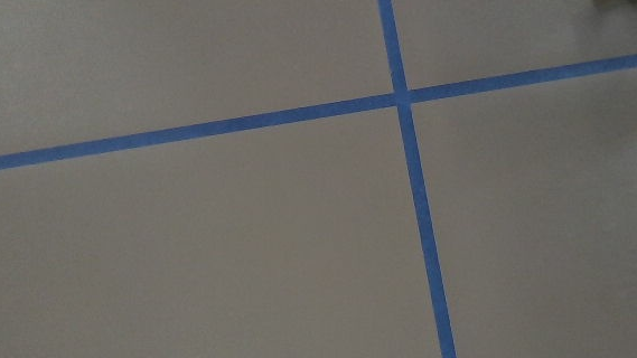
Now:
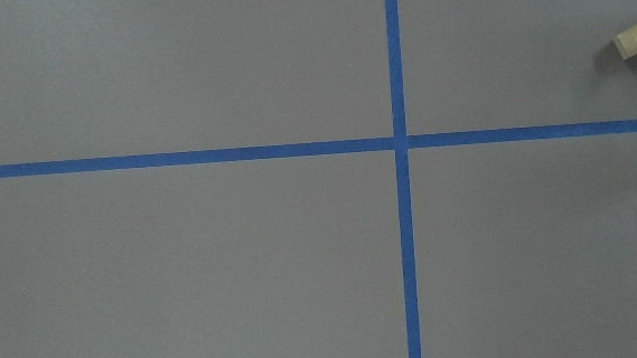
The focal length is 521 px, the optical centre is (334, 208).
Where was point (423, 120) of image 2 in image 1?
[423, 73]
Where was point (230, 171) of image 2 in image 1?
[219, 146]
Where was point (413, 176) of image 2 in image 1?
[419, 132]
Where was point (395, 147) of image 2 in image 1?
[397, 103]
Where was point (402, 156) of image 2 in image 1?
[405, 111]
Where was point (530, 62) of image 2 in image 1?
[527, 3]
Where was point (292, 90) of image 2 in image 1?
[280, 53]
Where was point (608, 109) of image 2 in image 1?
[613, 44]
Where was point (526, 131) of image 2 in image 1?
[533, 74]
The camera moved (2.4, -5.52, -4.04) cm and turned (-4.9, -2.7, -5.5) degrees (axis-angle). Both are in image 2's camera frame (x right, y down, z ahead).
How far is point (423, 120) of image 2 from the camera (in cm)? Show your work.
Same point in image 1: (423, 73)
Lens distortion: small
With the camera's turn undone = (423, 73) rotated by (4.9, 2.7, 5.5) degrees = (466, 34)
Shift in y = 34 - 120 = -86 px
Pixels from centre = 34 - 208 = -174 px
Depth = (focal length * move down - pixels from centre * move ahead) / shift = (521 * (-5.52) - (-174) * (-4.04)) / (-86) = (-2875.92 - 702.96) / (-86) = -3578.88 / (-86) = 41.6 cm
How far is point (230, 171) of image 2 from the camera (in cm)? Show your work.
Same point in image 1: (219, 146)
Lens distortion: small
With the camera's turn undone = (219, 146) rotated by (4.9, 2.7, 5.5) degrees = (252, 91)
Shift in y = 91 - 171 = -80 px
Pixels from centre = 91 - 208 = -117 px
Depth = (focal length * move down - pixels from centre * move ahead) / shift = (521 * (-5.52) - (-117) * (-4.04)) / (-80) = (-2875.92 - 472.68) / (-80) = -3348.6 / (-80) = 41.9 cm
